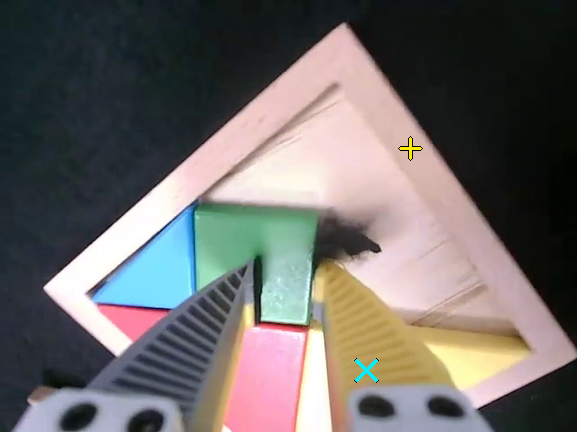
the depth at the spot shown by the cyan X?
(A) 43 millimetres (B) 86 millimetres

(B)

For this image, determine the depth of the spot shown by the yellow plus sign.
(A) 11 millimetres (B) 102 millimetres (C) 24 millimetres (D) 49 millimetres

(B)

